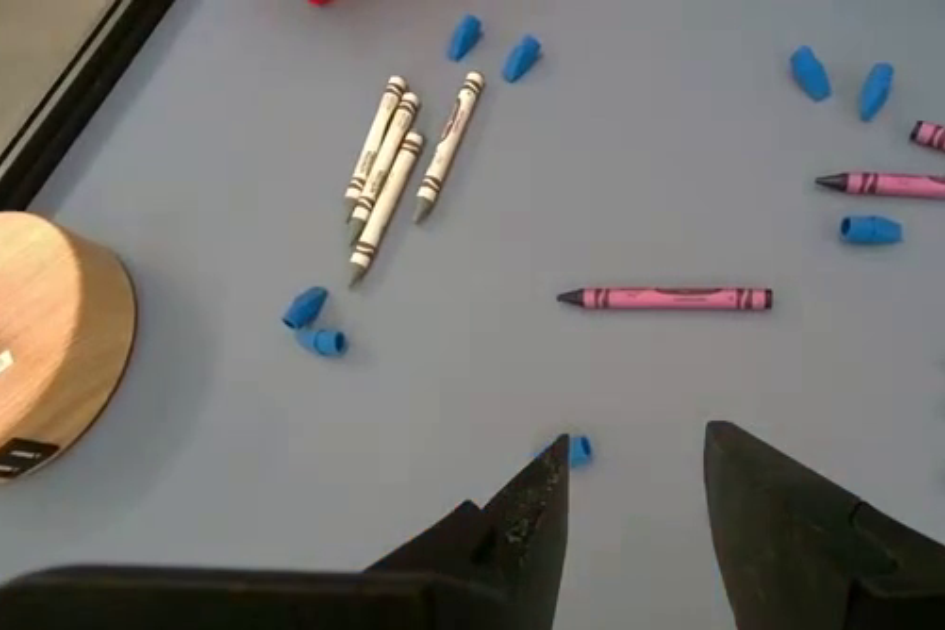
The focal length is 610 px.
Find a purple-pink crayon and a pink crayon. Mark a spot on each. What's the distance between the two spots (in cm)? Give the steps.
Purple-pink crayon: pixel (930, 134), depth ≈ 26.0 cm
Pink crayon: pixel (591, 298), depth ≈ 27.0 cm
Offset in the image plane ≈ 16.2 cm
Depth offset = 27.0 - 26.0 = 1.0 cm
Total distance = sqrt(offset in the image plane^2 + depth offset^2) = sqrt(16.2^2 + 1.0^2) = 16.2 cm
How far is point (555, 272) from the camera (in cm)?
28.3
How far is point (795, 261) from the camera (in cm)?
26.2
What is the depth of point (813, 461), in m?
0.235
